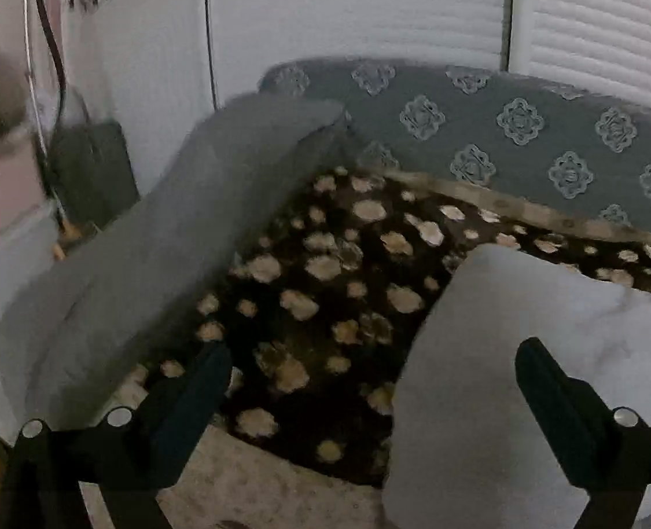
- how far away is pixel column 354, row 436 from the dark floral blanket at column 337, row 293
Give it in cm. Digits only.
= 18.7
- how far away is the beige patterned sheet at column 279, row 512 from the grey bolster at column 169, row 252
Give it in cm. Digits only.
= 33.7
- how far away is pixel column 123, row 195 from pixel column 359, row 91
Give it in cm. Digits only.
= 135.2
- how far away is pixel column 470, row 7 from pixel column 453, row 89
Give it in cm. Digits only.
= 32.8
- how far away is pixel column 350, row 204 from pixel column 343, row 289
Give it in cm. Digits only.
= 16.6
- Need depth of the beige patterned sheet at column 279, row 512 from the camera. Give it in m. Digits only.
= 0.255
